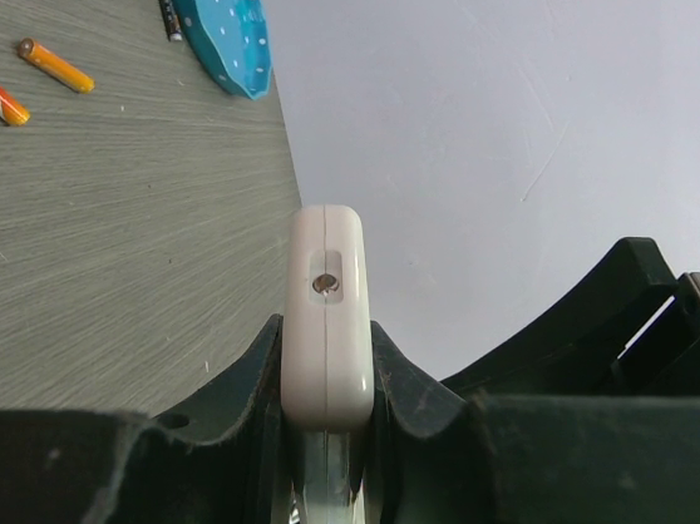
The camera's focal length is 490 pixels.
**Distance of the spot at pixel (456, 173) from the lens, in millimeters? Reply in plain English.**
From the viewpoint of this photo, the spot at pixel (456, 173) is 699 mm away.

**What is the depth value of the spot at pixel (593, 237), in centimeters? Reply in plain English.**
The spot at pixel (593, 237) appears at a camera distance of 69.6 cm.

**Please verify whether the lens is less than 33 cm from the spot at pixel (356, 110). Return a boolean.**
False

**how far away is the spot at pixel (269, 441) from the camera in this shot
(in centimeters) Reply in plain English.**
Along the camera's viewing axis, the spot at pixel (269, 441) is 9.1 cm out.

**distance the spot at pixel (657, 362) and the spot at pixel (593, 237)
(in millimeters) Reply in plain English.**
Measured point to point, the spot at pixel (657, 362) and the spot at pixel (593, 237) are 587 mm apart.

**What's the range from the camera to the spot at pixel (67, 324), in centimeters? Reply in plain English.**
The camera is separated from the spot at pixel (67, 324) by 24.6 cm.

